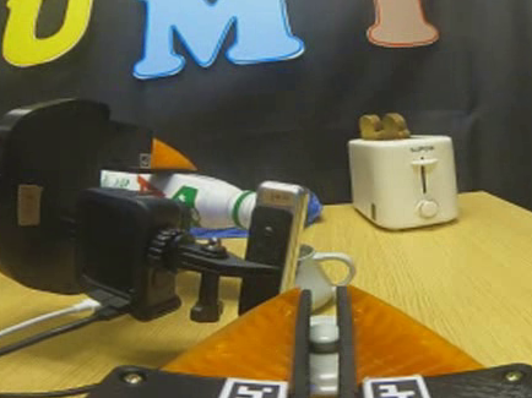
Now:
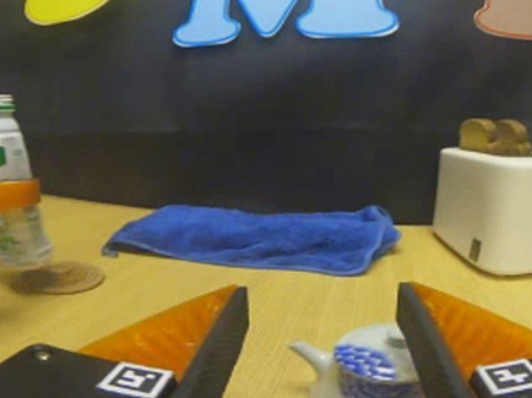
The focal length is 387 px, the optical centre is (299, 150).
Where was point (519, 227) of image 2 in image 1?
[398, 191]
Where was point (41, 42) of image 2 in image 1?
[21, 80]
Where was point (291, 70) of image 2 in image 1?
[227, 90]
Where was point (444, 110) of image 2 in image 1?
[351, 110]
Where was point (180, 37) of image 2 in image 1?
[139, 71]
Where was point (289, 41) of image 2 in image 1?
[223, 68]
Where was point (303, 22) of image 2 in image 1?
[231, 53]
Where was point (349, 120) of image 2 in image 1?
[276, 125]
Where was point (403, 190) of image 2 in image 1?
[327, 177]
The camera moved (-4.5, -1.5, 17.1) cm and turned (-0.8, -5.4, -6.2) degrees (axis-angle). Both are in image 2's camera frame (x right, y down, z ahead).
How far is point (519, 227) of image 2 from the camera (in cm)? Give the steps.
Same point in image 1: (398, 191)
Lens distortion: too large to triangulate
Estimated depth ≈ 34.3 cm
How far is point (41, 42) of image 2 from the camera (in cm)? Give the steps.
Same point in image 1: (21, 80)
Lens distortion: too large to triangulate
Estimated depth ≈ 66.9 cm
